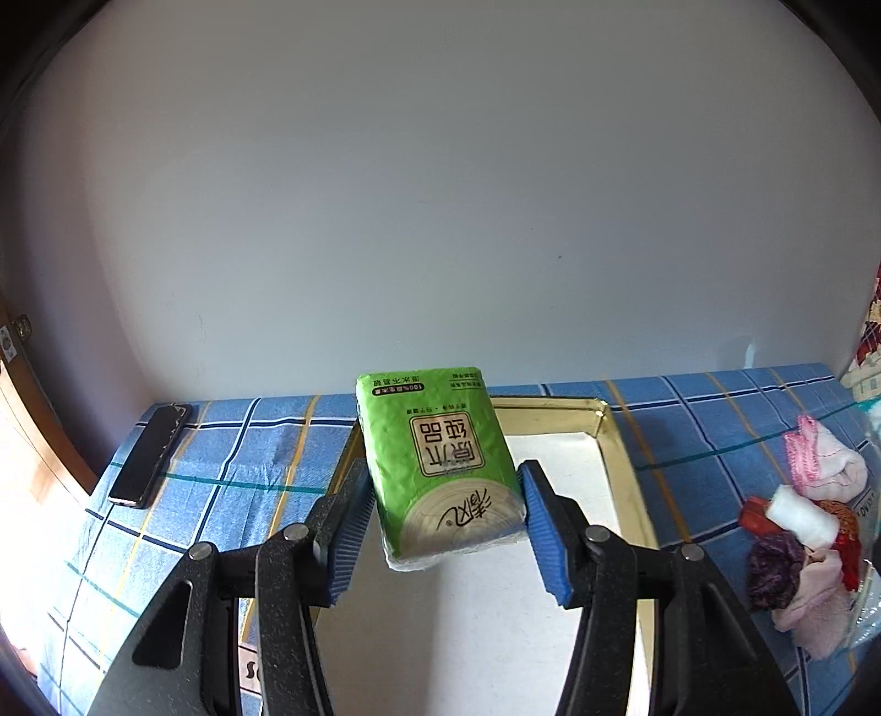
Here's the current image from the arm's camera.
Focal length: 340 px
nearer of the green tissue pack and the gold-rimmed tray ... green tissue pack
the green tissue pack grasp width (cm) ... 4
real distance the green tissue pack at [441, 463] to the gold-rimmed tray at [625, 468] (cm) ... 16
